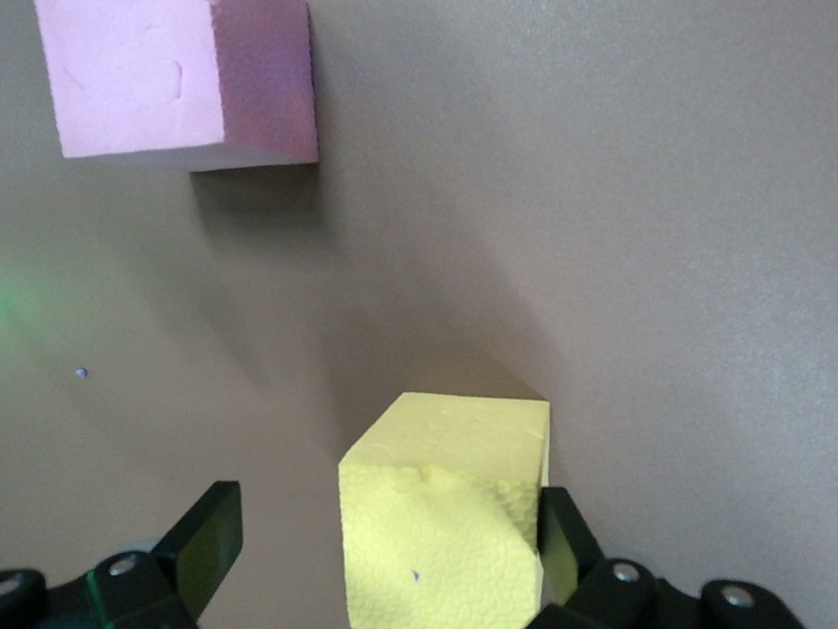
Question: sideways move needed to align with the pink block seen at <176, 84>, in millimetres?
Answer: left by 62 mm

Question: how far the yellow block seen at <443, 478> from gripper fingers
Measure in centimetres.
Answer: 3.3 cm

